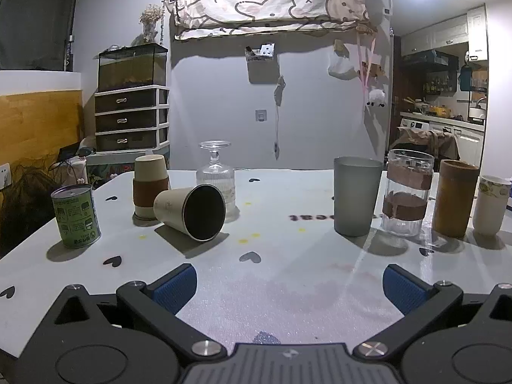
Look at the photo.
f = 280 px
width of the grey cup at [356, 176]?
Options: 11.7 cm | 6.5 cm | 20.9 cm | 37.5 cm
6.5 cm
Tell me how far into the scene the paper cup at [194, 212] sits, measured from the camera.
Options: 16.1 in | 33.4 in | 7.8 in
16.1 in
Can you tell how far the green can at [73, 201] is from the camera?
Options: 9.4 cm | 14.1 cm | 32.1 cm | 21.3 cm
32.1 cm
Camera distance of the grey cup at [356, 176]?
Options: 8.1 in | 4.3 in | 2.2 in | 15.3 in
15.3 in
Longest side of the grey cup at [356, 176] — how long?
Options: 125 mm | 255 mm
125 mm
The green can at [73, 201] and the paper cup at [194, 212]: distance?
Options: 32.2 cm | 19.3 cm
19.3 cm
